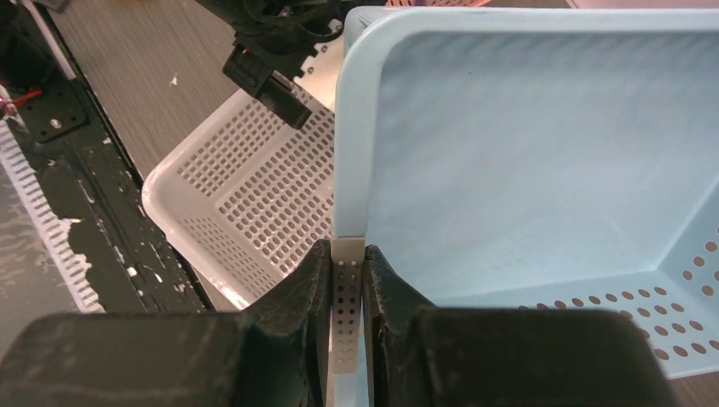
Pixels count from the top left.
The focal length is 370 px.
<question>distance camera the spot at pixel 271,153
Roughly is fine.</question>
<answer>479 mm</answer>
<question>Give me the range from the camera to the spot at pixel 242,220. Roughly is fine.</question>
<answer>468 mm</answer>
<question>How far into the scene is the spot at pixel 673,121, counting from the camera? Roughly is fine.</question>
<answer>201 mm</answer>
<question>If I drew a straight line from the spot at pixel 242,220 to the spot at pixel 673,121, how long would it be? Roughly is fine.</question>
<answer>423 mm</answer>
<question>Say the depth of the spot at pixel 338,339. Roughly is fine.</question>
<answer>140 mm</answer>
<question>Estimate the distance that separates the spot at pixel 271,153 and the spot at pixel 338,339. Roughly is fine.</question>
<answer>375 mm</answer>
